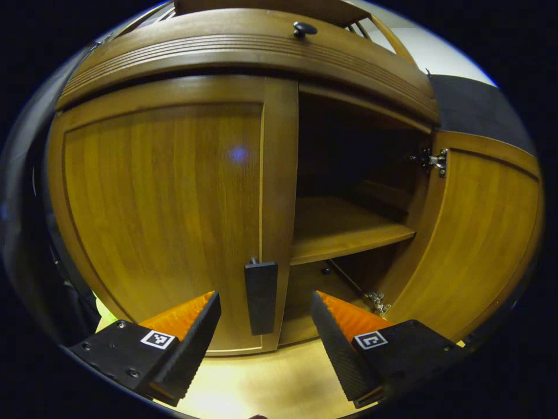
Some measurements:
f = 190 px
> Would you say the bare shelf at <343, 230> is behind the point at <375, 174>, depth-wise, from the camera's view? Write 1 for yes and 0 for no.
0
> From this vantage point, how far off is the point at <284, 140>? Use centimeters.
Somewhere near 14.3 cm.
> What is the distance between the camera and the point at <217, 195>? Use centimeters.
I'd estimate 14.6 cm.
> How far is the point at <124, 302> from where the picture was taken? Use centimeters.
It's roughly 15.0 cm from the lens.
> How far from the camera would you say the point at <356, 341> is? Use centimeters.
Close to 6.4 cm.
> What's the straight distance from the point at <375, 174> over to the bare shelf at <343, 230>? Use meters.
0.172 m or so.
